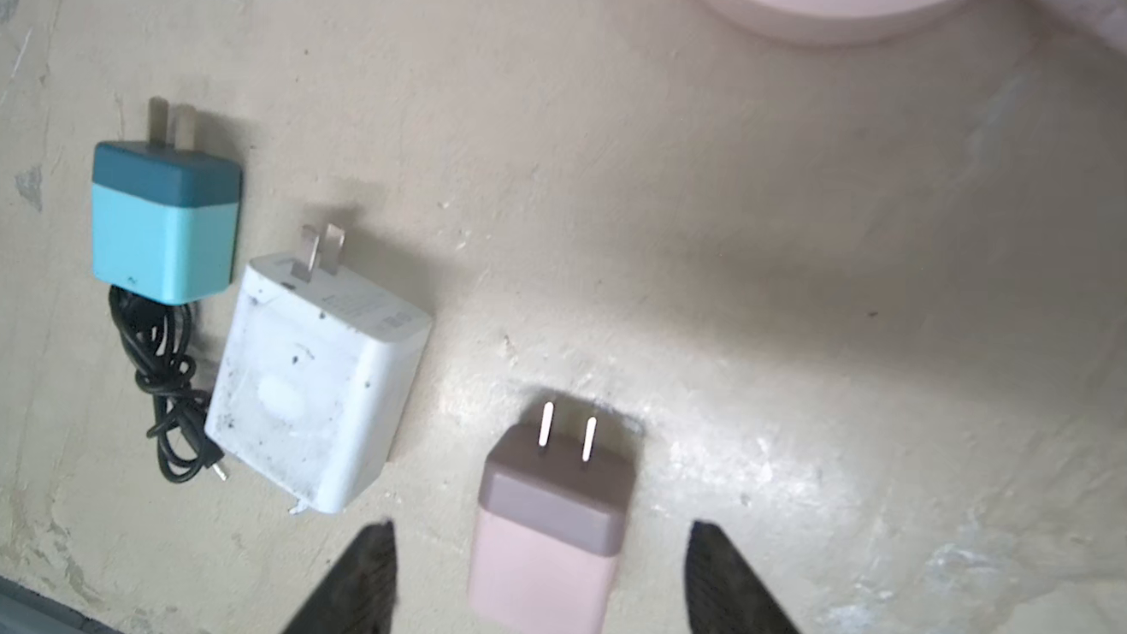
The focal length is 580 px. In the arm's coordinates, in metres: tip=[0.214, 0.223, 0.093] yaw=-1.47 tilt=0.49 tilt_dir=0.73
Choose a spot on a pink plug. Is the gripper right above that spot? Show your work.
Pink plug: at (550, 548)
Going straight down, the gripper lands at: (627, 398)
Offset right in the picture ≈ -0.016 m
Offset up in the picture ≈ -0.034 m
Picture right, in the arm's axes = (cos(yaw), sin(yaw)) = (cos(-1.47), sin(-1.47)) = (0.101, -0.995)
Picture up, in the arm's axes = (-sin(yaw), cos(yaw)) = (0.995, 0.101)
Move = offset right × picture right + offset up × picture up = -0.016 × (0.101, -0.995) + (-0.034) × (0.995, 0.101) = (-0.035, 0.012) m
Target = tip + move = (0.214, 0.223) + (-0.035, 0.012) = (0.179, 0.235) m
Distance to move = √((-0.035)² + 0.012²) = 0.037 m
Lined up (within 0.02 m)? 0.037 ≥ 0.02, so no
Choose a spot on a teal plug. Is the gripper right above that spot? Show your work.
Teal plug: at (164, 221)
Going straight down, the gripper lands at: (627, 398)
Offset right in the picture ≈ -0.146 m
Offset up in the picture ≈ 0.048 m
Picture right, in the arm's axes = (cos(yaw), sin(yaw)) = (cos(-1.47), sin(-1.47)) = (0.101, -0.995)
Picture up, in the arm's axes = (-sin(yaw), cos(yaw)) = (0.995, 0.101)
Move = offset right × picture right + offset up × picture up = -0.146 × (0.101, -0.995) + 0.048 × (0.995, 0.101) = (0.033, 0.150) m
Target = tip + move = (0.214, 0.223) + (0.033, 0.150) = (0.247, 0.373) m
Distance to move = √(0.033² + 0.150²) = 0.154 m
Lined up (within 0.02 m)? 0.154 ≥ 0.02, so no
